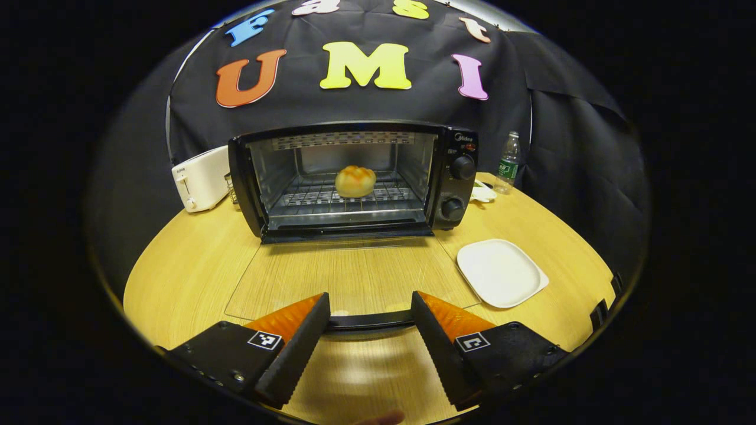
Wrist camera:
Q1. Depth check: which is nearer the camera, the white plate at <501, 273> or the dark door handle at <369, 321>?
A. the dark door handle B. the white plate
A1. A

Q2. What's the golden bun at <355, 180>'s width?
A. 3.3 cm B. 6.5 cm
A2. B

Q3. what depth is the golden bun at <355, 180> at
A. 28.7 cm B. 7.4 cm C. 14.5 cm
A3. A

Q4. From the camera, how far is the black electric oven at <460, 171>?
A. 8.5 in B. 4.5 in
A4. A

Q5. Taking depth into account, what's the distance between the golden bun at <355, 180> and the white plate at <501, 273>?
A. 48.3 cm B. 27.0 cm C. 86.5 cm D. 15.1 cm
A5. B

